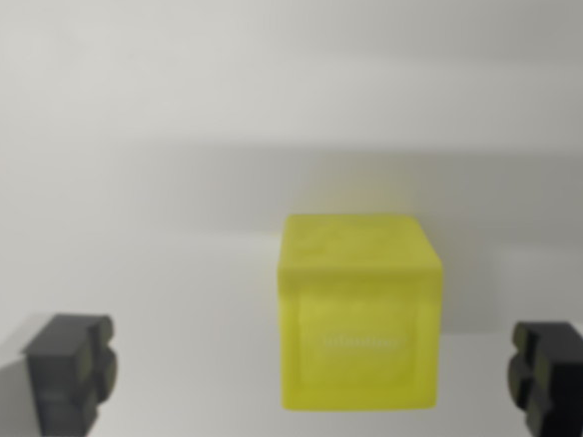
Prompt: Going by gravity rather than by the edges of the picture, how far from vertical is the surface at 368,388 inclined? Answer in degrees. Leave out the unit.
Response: 89

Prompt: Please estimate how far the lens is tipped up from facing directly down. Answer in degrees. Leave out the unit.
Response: 18

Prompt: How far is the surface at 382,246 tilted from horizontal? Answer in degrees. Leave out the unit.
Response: 89

